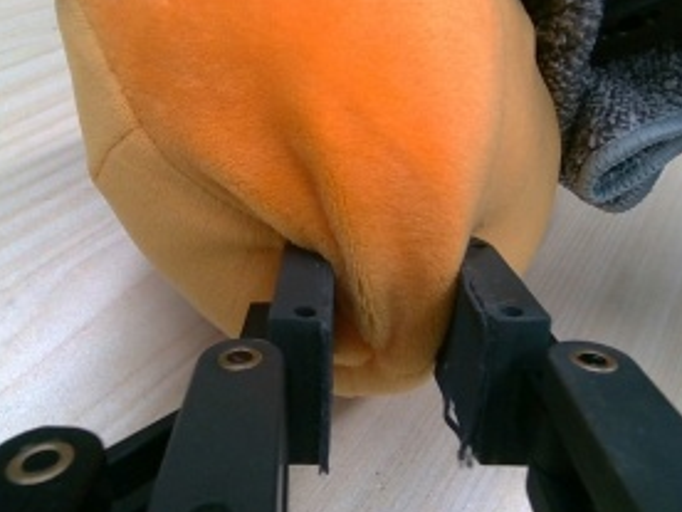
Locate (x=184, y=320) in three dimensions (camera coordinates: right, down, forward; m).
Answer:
(-0.047, 0.019, 0.161)

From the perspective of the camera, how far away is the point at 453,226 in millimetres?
85

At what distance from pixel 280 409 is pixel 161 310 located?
0.362ft

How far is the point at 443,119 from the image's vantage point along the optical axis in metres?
0.081

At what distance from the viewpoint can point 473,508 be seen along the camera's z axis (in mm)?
148

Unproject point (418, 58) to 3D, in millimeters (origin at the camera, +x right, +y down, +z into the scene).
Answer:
(12, -29, 79)

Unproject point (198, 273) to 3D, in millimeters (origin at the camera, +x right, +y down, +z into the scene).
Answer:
(-27, 3, 103)

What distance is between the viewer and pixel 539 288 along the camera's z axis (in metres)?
0.208

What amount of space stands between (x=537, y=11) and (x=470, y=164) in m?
0.067

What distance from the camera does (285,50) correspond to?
78 mm

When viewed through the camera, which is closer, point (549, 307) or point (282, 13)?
point (282, 13)

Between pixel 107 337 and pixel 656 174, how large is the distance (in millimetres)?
167

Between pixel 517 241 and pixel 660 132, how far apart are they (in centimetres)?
5.5

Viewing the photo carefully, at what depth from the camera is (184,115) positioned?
0.083 m

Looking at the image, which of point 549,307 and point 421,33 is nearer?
point 421,33

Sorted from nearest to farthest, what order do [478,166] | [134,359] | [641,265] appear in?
[478,166]
[134,359]
[641,265]

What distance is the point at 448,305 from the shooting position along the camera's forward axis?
3.57 inches

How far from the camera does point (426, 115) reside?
0.081 meters

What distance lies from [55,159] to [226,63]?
135mm

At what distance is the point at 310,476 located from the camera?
0.467 feet

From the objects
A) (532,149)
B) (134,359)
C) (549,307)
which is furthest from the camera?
(549,307)

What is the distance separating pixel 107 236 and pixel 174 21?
0.362 feet

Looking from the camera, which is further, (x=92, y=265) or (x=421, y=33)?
(x=92, y=265)
